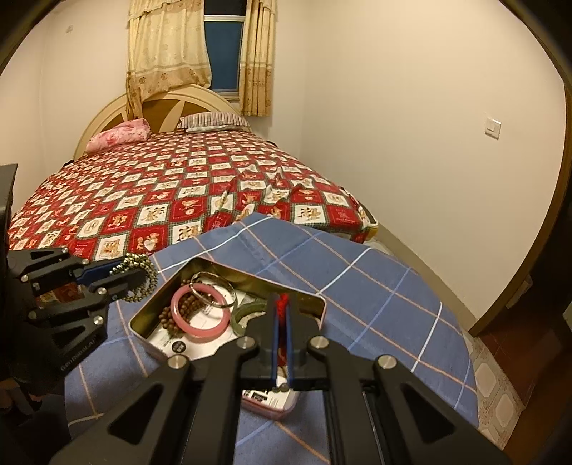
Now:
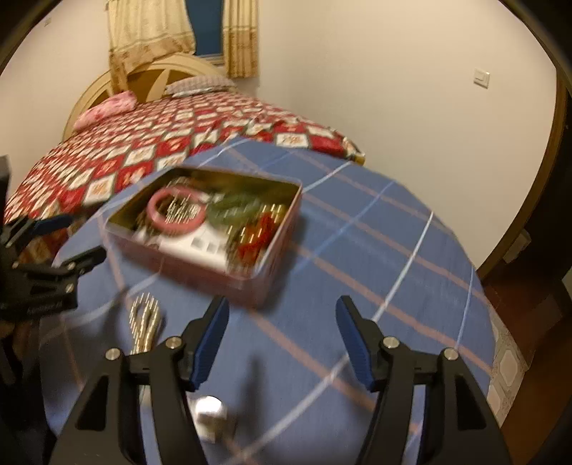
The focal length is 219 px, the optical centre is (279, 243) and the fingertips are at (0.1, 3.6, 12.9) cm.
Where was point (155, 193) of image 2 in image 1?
[177, 290]
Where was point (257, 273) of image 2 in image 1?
[290, 409]
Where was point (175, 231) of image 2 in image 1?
[200, 335]
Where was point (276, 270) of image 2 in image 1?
[301, 393]
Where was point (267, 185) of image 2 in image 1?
[291, 292]
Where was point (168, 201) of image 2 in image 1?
[190, 297]
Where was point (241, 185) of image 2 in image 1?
[263, 285]
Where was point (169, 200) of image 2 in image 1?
[191, 296]
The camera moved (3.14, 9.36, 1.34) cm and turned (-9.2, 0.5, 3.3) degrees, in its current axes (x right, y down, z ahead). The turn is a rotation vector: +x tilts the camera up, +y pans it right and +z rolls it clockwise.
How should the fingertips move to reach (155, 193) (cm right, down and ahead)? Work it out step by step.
Match in image 1: (177, 290)
Lens distortion: too large to triangulate
Estimated depth ≈ 25.6 cm
Right of the camera ≈ -16.7 cm
Down from the camera ≈ -6.8 cm
Offset = (right, down, depth) - fingertips = (-16.7, -6.8, 25.6) - (0.1, 3.6, 12.9) = (-16.8, -10.4, 12.7) cm
Between the fingers? no
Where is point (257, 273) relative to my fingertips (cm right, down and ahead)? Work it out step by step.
Match in image 1: (290, 409)
Lens distortion: too large to triangulate
Estimated depth ≈ 16.0 cm
Right of the camera = (x - centre x) · depth / focal length = (257 - 279) · 16.0 / 219 = -1.6 cm
Down from the camera = (y - centre y) · depth / focal length = (273 - 243) · 16.0 / 219 = 2.2 cm
Offset = (right, down, depth) - fingertips = (-1.6, 2.2, 16.0) - (0.1, 3.6, 12.9) = (-1.7, -1.4, 3.1) cm
Between the fingers? no
